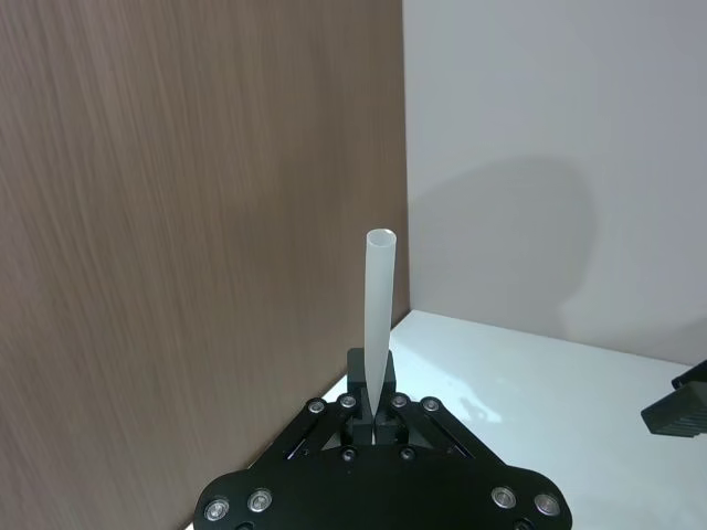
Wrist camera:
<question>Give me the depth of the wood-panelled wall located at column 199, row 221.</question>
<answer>35.3 cm.</answer>
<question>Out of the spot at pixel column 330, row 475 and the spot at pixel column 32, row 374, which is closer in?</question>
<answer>The spot at pixel column 330, row 475.</answer>
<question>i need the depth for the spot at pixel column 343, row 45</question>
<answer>47.9 cm.</answer>
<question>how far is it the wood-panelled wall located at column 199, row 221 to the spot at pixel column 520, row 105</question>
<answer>43.0 cm.</answer>
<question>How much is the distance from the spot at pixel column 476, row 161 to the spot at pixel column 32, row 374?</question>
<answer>55.1 cm.</answer>
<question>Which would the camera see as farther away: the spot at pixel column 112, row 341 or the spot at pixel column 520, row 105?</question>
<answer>The spot at pixel column 520, row 105.</answer>
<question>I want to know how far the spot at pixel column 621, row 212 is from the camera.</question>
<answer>54.4 cm.</answer>
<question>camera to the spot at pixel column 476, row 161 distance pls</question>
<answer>61.0 cm.</answer>
